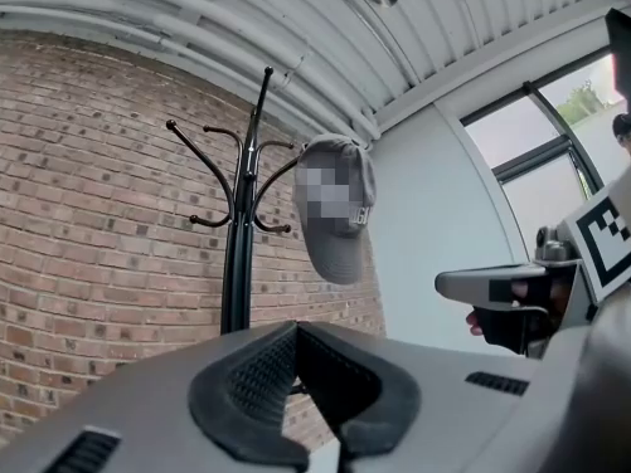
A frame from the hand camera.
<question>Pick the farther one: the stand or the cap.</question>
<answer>stand</answer>
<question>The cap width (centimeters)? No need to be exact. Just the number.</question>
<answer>11</answer>
